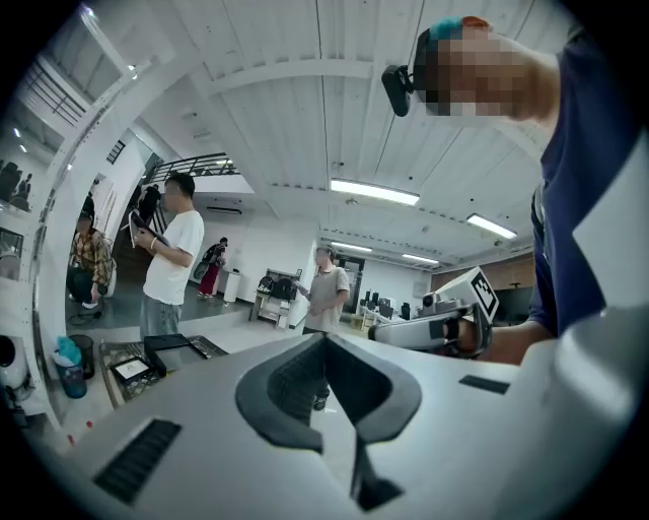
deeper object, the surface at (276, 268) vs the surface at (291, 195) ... surface at (276, 268)
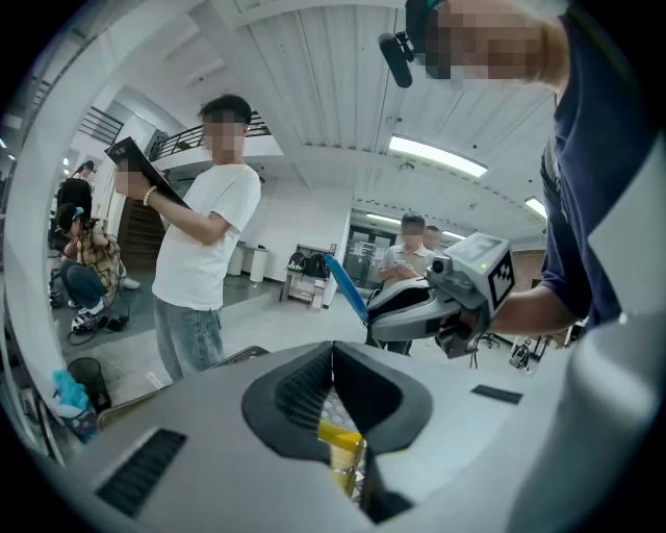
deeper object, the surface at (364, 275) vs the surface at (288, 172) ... surface at (364, 275)
